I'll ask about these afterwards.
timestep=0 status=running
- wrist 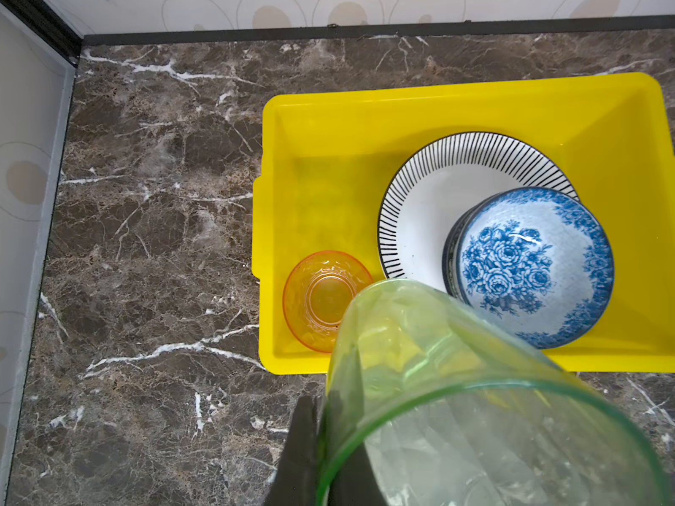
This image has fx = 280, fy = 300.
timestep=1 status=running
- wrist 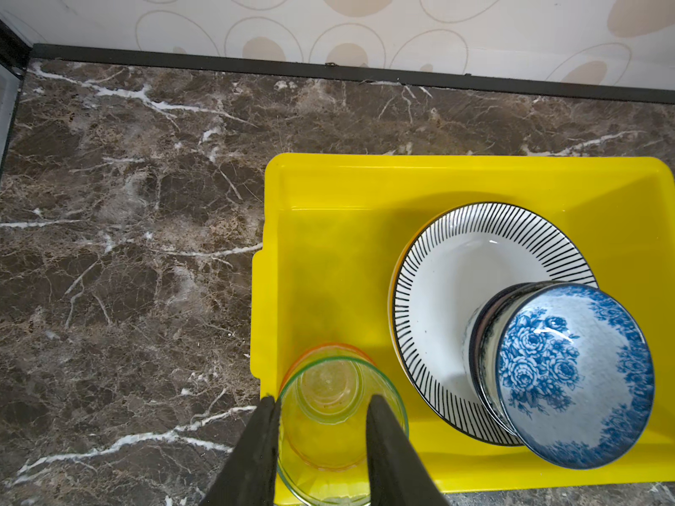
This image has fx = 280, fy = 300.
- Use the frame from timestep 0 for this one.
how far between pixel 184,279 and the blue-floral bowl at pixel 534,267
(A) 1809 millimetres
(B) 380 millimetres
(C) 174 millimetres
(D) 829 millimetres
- B
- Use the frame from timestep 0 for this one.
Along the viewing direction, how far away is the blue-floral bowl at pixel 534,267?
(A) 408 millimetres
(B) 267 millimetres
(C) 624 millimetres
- B
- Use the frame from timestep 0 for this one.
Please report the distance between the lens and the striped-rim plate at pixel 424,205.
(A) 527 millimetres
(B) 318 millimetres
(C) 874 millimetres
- B
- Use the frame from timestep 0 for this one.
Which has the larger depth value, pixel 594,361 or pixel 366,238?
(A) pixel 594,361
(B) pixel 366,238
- B
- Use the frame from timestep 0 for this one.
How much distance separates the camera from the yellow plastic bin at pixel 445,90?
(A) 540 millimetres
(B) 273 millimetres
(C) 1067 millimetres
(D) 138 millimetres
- B
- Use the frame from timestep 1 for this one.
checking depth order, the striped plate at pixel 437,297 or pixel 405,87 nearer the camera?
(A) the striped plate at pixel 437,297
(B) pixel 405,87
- A
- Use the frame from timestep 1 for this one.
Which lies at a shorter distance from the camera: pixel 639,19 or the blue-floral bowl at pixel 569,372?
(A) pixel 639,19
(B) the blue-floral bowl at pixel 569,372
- B
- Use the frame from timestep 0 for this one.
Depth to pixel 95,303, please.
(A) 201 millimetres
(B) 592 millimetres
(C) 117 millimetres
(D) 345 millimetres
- D
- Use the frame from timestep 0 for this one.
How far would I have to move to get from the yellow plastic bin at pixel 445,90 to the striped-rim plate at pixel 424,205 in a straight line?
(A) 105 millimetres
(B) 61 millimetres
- A
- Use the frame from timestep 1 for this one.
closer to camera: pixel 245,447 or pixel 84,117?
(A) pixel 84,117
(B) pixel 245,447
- B
